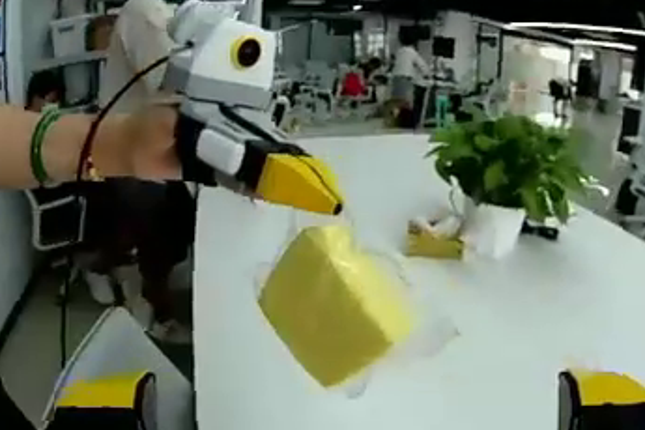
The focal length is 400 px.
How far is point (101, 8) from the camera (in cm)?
273.3
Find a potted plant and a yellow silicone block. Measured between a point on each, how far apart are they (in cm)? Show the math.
Potted plant: at (516, 169), depth ≈ 78.4 cm
Yellow silicone block: at (339, 309), depth ≈ 22.1 cm
Offset across the image ≈ 37.3 cm
Depth offset = 78.4 - 22.1 = 56.3 cm
Straight-line distance = √(offset across the image² + depth offset²) = √(37.3² + 56.3²) = 67.5 cm
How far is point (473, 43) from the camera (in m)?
5.870
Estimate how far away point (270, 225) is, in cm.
101.3
